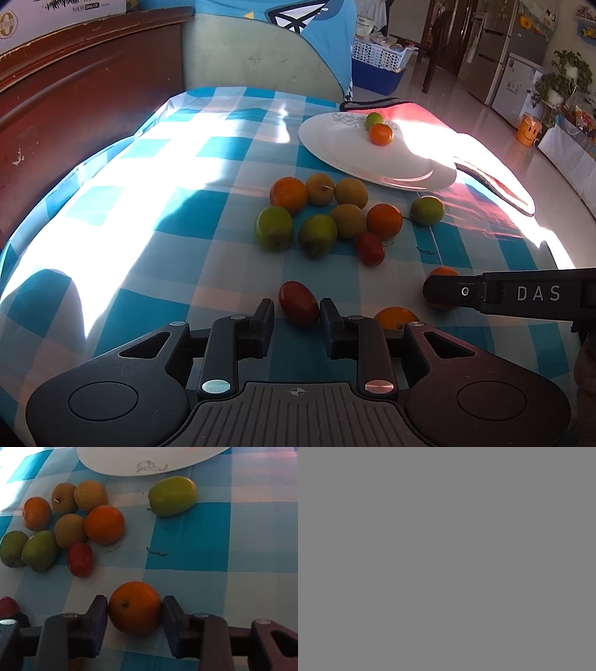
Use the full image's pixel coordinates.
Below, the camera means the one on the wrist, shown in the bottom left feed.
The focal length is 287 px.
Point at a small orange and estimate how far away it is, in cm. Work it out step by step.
Pixel: (135, 610)
Endpoints: (132, 636), (136, 581)
Span in the image = sqrt((136 - 132)**2 + (636 - 581)**2) = 55 px
True span ~ 2.8 cm
Depth = focal length * true span / span in the image = 287 * 2.8 / 55 = 14.6 cm
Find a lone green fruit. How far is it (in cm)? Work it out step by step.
Pixel: (172, 496)
Endpoints: (149, 504), (196, 488)
Span in the image = sqrt((196 - 149)**2 + (504 - 488)**2) = 50 px
True span ~ 3.6 cm
Depth = focal length * true span / span in the image = 287 * 3.6 / 50 = 20.7 cm
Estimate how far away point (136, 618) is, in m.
0.134
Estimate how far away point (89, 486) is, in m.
0.239
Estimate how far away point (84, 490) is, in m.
0.238
